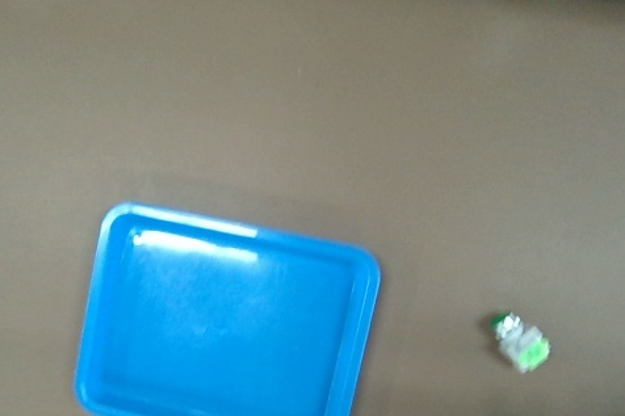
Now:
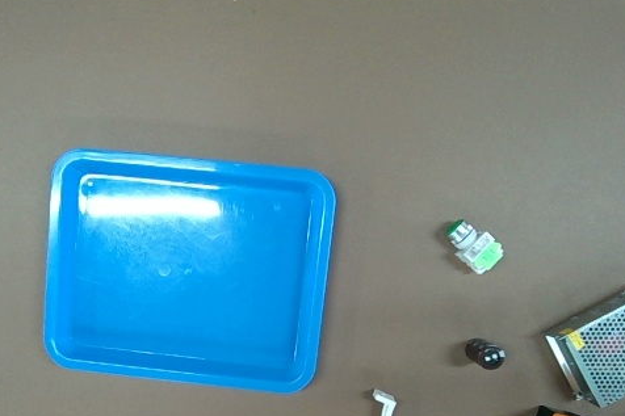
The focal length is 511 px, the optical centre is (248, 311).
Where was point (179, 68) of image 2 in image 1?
[237, 132]
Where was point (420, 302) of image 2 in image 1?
[457, 390]
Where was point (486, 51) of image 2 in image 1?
[550, 145]
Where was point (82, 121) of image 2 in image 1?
[136, 174]
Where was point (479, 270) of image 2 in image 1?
[523, 366]
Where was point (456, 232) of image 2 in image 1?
[502, 324]
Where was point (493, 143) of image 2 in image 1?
[549, 238]
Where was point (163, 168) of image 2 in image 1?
[211, 229]
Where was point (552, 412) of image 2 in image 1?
out of view
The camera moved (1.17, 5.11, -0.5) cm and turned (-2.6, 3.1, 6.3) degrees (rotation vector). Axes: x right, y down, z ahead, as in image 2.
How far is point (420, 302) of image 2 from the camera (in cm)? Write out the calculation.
Match in image 1: (457, 390)
Lens distortion: small
Without the rotation = (457, 390) rotated by (2.6, -3.1, -6.3) degrees = (430, 344)
Shift in y = 344 - 302 = 42 px
Pixels from centre = 344 - 311 = 33 px
Depth = (focal length * move down - pixels from centre * move ahead) / shift = (511 * 5.11 - 33 * (-0.5)) / 42 = (2611.21 - (-16.5)) / 42 = 2627.71 / 42 = 62.6 cm
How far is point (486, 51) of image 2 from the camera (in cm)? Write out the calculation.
Match in image 1: (550, 145)
Lens distortion: small
Without the rotation = (550, 145) rotated by (2.6, -3.1, -6.3) degrees = (498, 94)
Shift in y = 94 - 51 = 43 px
Pixels from centre = 94 - 311 = -217 px
Depth = (focal length * move down - pixels from centre * move ahead) / shift = (511 * 5.11 - (-217) * (-0.5)) / 43 = (2611.21 - 108.5) / 43 = 2502.71 / 43 = 58.2 cm
